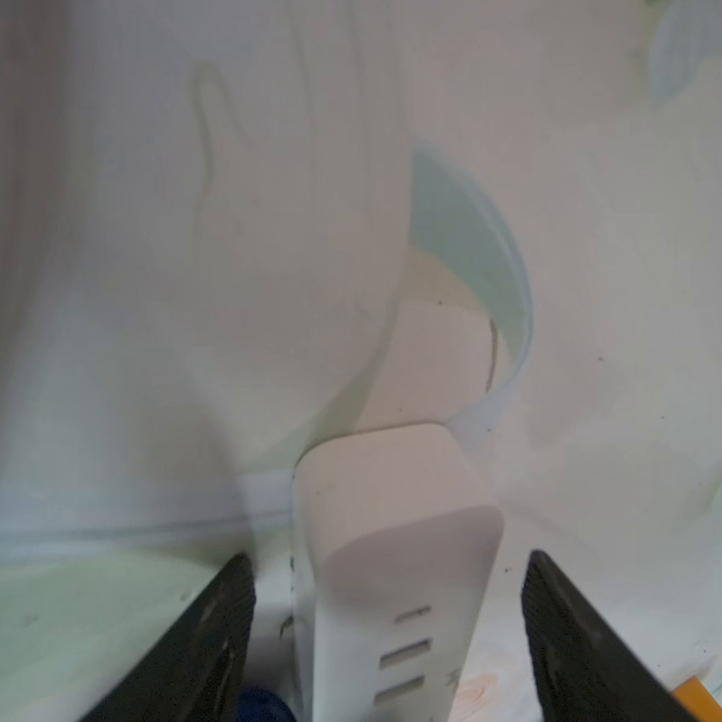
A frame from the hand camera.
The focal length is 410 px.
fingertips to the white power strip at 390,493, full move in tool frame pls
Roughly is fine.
To get to the white power strip at 390,493: 0 cm to the left, 3 cm up and 1 cm back.
